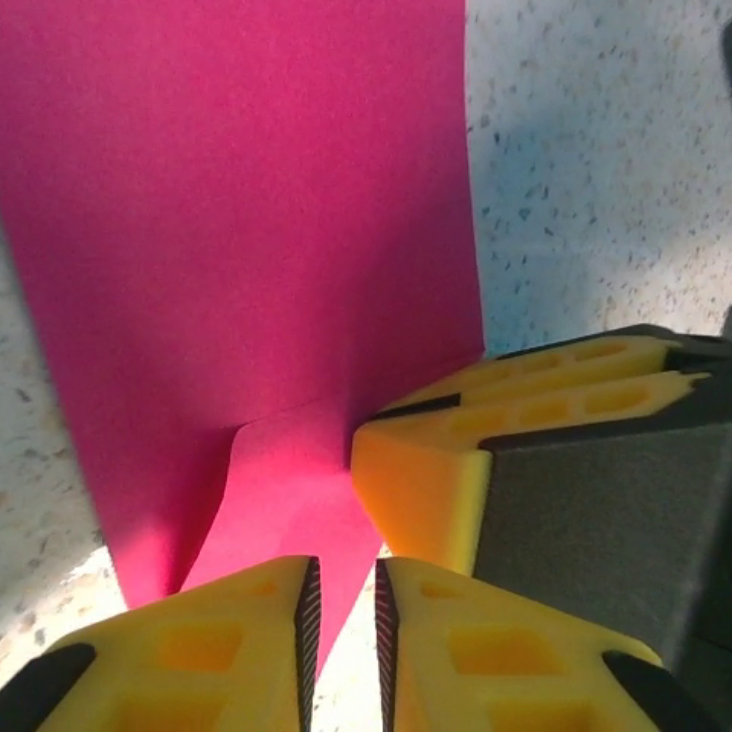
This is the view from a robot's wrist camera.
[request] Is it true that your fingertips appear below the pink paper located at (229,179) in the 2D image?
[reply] yes
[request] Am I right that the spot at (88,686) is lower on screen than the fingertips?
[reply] yes
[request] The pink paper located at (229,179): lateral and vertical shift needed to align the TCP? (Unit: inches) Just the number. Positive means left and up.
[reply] (0.8, 2.2)
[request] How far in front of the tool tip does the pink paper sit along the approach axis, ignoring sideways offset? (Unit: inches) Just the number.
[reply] 1.4
